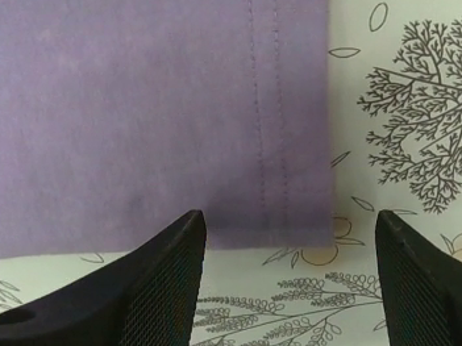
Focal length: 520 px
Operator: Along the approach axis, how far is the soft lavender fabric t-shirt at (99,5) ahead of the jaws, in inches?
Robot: around 1.2 in
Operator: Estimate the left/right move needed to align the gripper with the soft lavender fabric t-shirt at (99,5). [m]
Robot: 0.047 m to the left
